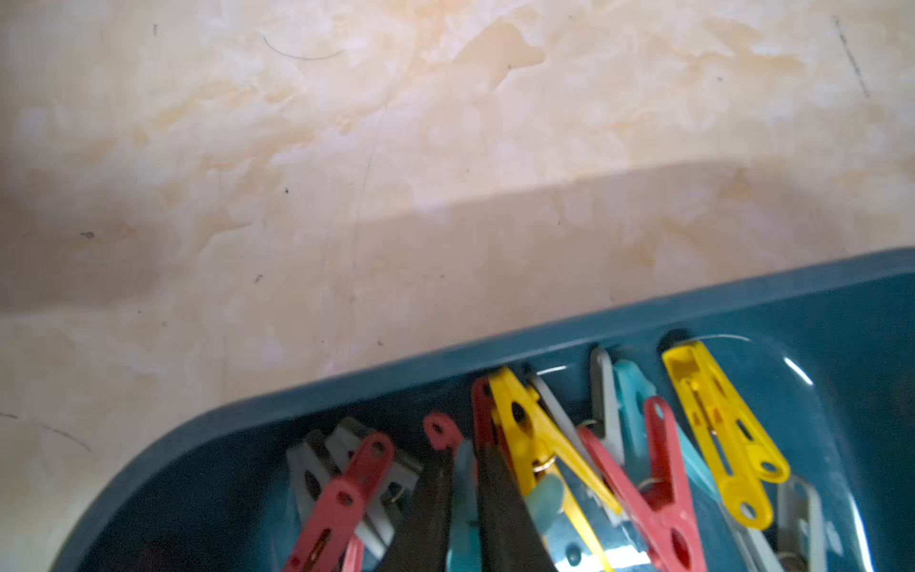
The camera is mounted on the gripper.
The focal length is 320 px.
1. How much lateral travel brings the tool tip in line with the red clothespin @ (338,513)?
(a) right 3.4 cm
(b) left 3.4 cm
b
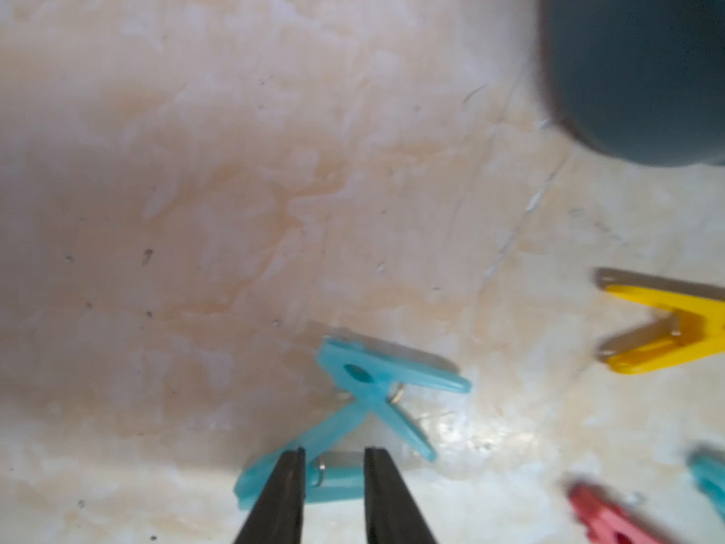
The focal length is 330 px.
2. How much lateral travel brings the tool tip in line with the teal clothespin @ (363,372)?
right 1.2 cm
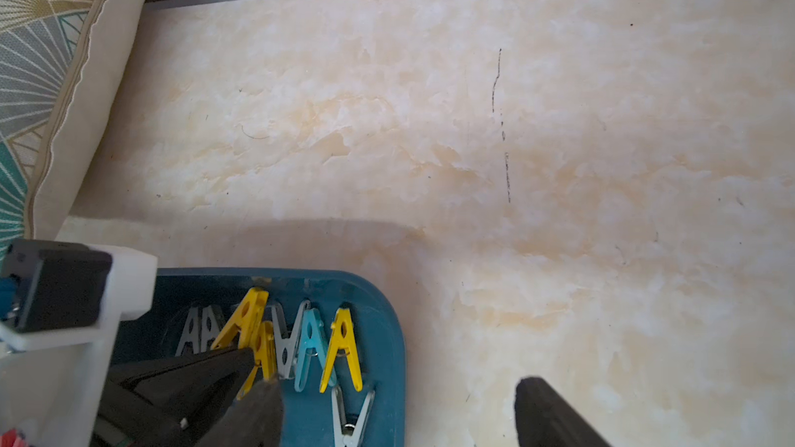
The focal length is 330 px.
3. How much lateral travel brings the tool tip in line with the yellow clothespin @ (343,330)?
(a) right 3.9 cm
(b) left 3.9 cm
b
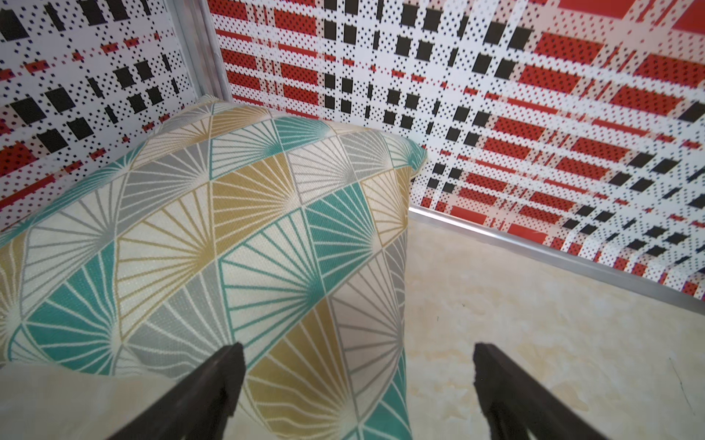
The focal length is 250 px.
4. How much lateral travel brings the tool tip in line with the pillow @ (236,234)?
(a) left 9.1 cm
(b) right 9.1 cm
a
